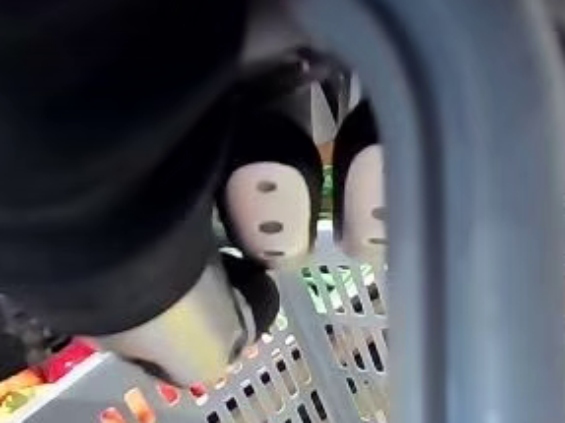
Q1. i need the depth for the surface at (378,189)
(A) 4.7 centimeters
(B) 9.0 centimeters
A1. B

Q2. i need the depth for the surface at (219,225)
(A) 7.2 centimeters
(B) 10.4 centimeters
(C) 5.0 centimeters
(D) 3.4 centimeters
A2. B

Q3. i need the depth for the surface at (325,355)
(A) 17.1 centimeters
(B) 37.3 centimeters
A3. B

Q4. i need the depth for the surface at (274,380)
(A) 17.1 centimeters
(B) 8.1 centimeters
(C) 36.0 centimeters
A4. C

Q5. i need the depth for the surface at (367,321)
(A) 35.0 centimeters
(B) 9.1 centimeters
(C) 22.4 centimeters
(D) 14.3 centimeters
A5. A

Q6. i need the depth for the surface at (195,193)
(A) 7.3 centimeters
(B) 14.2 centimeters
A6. A

